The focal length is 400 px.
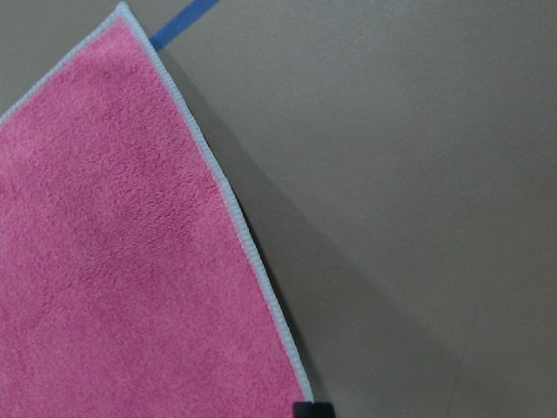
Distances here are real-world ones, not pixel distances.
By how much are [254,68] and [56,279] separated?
6.70 inches

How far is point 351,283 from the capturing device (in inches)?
7.74

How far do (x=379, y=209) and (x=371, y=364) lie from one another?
7.5cm

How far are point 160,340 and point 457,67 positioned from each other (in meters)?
0.204

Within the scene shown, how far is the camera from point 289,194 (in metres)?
0.206

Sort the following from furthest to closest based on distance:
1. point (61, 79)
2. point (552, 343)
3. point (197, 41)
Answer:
point (61, 79) > point (197, 41) > point (552, 343)

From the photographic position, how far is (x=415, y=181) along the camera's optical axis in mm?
189

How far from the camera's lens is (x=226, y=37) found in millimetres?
216

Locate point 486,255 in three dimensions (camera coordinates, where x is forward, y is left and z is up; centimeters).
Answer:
(18.0, -9.3, -2.2)

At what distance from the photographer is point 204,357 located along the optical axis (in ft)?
0.695

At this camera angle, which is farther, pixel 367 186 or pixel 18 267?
pixel 18 267

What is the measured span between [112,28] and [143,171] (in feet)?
0.293

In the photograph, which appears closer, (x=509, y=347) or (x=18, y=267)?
(x=509, y=347)

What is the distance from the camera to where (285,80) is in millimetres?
207

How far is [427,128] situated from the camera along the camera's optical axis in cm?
18.7

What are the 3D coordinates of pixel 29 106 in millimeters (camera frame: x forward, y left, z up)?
(253, 158, 64)

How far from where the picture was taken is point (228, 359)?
0.208m

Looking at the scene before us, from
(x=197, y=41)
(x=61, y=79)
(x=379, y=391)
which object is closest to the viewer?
(x=379, y=391)

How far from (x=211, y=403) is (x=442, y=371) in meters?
0.116

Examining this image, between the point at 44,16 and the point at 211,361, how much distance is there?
23.4 cm

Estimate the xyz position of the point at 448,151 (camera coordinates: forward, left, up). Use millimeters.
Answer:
(185, -78, 26)

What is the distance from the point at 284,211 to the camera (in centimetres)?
20.6

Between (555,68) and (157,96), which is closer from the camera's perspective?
(555,68)
